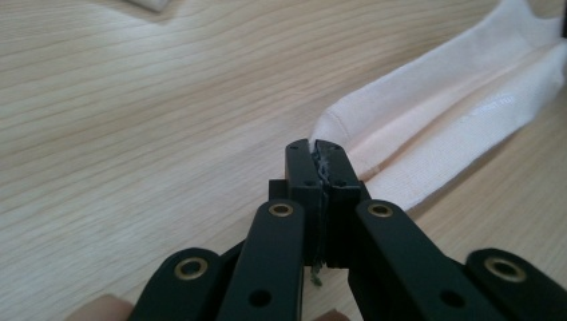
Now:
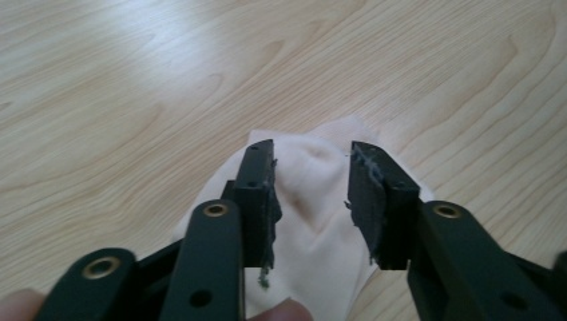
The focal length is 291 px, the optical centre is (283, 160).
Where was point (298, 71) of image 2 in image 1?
out of view
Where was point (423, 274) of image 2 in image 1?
on the gripper
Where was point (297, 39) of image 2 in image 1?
out of view
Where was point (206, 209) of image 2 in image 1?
on the gripper
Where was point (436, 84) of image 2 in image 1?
out of view
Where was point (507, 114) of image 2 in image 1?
out of view
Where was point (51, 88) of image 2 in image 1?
out of view
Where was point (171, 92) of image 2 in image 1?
out of view
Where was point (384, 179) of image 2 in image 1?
on the gripper
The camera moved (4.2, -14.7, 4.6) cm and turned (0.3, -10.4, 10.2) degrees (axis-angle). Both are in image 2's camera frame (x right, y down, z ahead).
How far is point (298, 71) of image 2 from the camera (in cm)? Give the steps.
Same point in image 1: out of view, so can't triangulate
Depth ~ 19.0 cm
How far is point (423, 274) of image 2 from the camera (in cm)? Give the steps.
Same point in image 1: it moves with the camera, so can't triangulate
Depth ~ 7.2 cm
